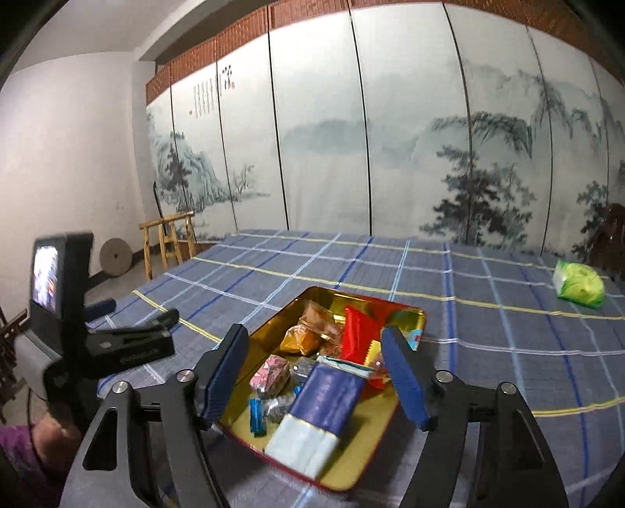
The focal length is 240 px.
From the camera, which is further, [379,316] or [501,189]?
[501,189]

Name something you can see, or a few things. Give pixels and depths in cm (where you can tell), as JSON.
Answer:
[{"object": "green packet", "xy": [578, 285]}, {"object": "red packet", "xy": [358, 338], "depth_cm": 26.4}, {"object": "peanut packet", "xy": [318, 319], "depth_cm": 27.9}]

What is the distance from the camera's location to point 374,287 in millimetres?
427

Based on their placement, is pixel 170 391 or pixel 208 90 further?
pixel 208 90

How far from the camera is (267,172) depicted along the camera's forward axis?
132.3 centimetres

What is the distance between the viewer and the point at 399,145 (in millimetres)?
948

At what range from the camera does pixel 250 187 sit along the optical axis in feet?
4.702

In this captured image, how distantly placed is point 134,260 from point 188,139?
2.001 metres

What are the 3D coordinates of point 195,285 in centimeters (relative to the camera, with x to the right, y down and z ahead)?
(-26.8, 4.8, 49.5)

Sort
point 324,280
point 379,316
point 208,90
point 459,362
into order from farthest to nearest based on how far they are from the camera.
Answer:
point 208,90, point 324,280, point 379,316, point 459,362

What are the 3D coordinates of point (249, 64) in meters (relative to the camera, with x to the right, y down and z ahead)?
(-0.395, -1.214, 1.043)

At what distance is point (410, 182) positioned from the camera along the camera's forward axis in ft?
3.273

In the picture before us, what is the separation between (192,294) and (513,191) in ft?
4.182

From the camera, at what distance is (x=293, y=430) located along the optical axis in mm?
168

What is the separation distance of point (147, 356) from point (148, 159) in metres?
3.352

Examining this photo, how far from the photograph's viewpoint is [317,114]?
3.416ft

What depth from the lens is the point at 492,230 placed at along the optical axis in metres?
0.896

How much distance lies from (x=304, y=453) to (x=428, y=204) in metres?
1.090
